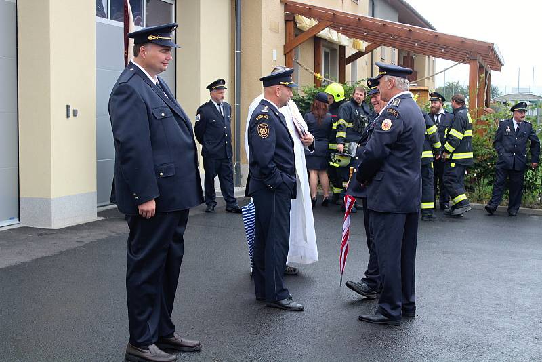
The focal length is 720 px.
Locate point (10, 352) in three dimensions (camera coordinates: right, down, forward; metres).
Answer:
(-1.79, 1.18, 4.93)

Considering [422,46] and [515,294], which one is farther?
[422,46]

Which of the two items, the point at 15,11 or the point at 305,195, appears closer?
the point at 305,195

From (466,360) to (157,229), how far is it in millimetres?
2341

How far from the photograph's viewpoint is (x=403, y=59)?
34.8 meters

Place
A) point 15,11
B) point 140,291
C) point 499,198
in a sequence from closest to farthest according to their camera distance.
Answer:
point 140,291 < point 15,11 < point 499,198

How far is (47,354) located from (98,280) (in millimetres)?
2122

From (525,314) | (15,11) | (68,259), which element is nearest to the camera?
(525,314)

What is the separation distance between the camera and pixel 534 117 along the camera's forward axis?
13188 millimetres

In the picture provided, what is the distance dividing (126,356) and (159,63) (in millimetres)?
1985

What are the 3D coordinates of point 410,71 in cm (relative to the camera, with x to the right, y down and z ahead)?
(121, -95, 620)

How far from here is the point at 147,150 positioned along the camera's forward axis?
4.57m

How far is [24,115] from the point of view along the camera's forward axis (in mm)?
9617

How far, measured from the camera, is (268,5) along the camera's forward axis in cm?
1567

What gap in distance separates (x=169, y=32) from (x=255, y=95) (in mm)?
10436

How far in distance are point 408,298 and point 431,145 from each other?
5952mm

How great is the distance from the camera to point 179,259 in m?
4.98

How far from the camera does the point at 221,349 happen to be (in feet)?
16.7

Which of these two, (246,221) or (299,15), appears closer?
(246,221)

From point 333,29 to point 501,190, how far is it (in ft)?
22.0

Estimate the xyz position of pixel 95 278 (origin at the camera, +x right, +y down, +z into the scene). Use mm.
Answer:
(-1740, 969, 7082)

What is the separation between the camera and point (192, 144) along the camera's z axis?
4.91 m

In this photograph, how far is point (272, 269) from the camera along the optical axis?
6180 mm
